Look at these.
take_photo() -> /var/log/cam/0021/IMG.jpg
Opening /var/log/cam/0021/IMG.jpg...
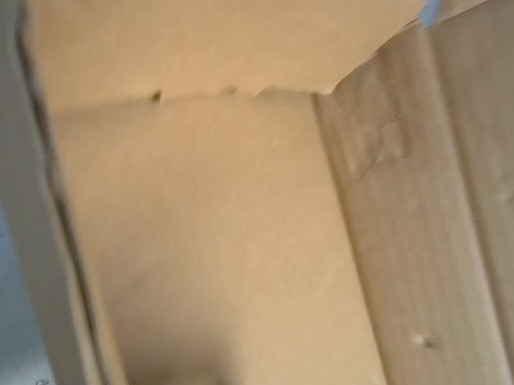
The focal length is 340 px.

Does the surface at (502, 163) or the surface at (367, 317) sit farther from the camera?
surface at (367, 317)
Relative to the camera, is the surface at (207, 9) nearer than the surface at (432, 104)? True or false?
True
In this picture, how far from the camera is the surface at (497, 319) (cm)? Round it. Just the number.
15
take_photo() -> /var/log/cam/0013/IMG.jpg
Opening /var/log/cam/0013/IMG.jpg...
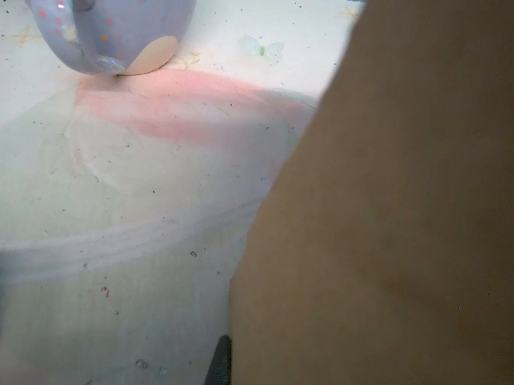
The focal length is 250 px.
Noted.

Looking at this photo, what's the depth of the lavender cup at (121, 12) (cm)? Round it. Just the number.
13
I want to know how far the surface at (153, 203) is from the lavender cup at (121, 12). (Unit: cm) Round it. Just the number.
10
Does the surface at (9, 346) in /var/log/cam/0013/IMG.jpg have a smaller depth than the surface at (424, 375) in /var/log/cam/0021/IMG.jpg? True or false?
True
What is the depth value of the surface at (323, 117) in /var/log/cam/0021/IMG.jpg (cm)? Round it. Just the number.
18
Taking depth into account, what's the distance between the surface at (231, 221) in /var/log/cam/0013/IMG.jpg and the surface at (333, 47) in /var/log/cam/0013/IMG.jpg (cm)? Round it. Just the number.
22
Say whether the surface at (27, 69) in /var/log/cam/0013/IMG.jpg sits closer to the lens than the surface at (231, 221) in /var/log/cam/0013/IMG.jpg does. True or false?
False
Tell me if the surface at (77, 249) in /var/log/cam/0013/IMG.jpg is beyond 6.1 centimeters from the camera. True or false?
True
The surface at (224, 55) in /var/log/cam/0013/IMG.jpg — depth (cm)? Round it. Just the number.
22
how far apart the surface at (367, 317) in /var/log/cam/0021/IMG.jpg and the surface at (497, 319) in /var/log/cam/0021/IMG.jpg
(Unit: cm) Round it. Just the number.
5
